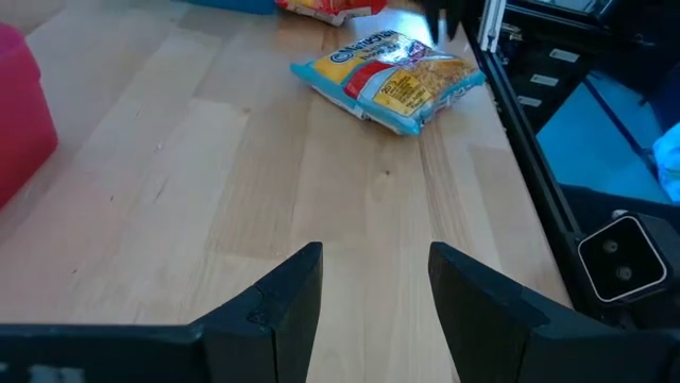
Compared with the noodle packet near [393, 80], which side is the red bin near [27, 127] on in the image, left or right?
left
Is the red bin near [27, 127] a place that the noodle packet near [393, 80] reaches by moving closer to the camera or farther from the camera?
closer
